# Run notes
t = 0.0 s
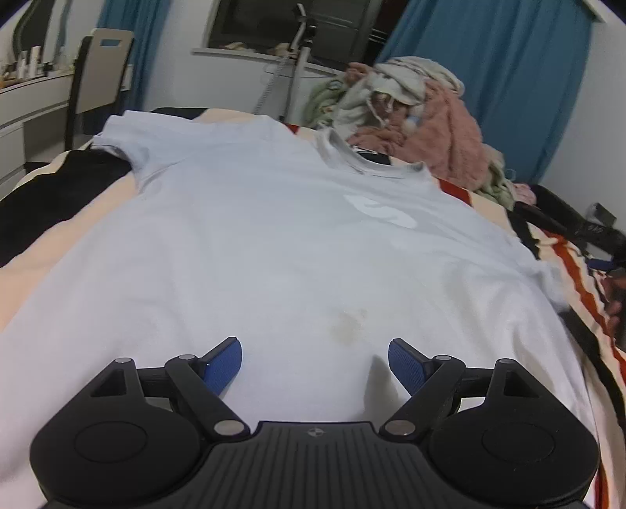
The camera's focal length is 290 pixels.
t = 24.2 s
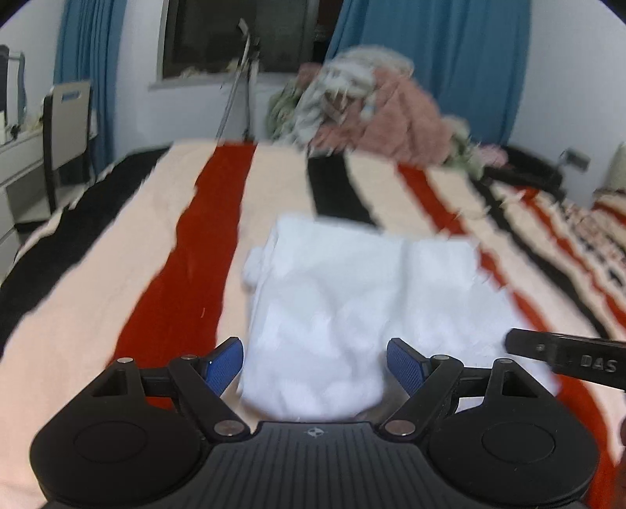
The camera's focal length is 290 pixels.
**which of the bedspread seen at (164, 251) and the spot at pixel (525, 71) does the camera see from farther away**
the spot at pixel (525, 71)

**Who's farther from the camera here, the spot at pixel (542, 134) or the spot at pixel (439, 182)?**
the spot at pixel (542, 134)

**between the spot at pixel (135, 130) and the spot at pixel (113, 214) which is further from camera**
the spot at pixel (135, 130)

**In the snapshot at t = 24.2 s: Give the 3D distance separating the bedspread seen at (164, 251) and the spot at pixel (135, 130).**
172.3 centimetres

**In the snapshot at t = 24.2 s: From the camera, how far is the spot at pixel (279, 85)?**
135.6 centimetres

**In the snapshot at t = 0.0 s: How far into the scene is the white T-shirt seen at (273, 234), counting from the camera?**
26.0 centimetres

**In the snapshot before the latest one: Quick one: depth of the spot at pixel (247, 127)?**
40.9 centimetres

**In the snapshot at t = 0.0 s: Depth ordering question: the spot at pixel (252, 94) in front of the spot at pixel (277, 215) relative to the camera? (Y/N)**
N

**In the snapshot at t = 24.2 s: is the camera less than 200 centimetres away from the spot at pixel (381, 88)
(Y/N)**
Y

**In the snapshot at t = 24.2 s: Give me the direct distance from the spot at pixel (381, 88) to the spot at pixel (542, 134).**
125.6 centimetres

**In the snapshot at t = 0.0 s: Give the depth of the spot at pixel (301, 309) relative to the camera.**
20.5 centimetres

